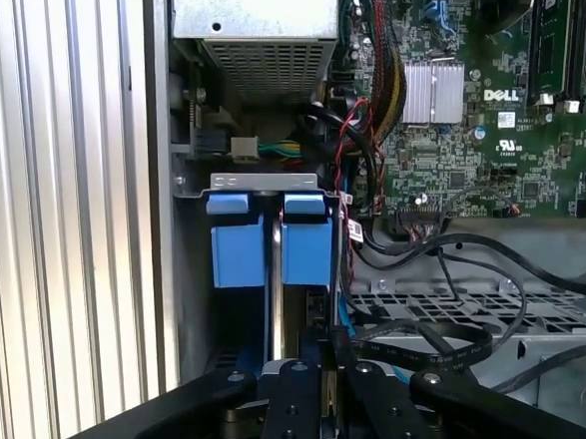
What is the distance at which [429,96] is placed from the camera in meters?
0.292

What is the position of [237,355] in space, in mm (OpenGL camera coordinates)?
(-36, -88, -252)

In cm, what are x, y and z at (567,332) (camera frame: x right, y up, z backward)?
(16.5, -6.8, -23.6)

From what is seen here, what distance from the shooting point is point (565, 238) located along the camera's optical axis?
324 millimetres

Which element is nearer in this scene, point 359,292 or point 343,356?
point 343,356

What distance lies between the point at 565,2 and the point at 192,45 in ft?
0.873

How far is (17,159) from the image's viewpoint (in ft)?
1.028

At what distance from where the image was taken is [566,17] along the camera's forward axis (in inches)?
10.59

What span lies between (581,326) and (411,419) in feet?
0.750

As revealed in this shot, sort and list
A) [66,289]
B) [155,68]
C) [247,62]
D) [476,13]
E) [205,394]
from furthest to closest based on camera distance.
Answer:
[66,289], [476,13], [247,62], [155,68], [205,394]

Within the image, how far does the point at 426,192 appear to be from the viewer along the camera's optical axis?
0.304m

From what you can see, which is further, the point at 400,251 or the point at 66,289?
the point at 66,289

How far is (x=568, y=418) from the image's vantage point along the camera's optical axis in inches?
8.33

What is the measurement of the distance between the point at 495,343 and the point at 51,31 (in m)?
0.387

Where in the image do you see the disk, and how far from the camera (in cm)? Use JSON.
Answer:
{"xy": [306, 250], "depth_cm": 16.8}

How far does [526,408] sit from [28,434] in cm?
39.9

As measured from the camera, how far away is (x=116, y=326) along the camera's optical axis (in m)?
0.329

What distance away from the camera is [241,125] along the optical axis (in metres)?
0.254
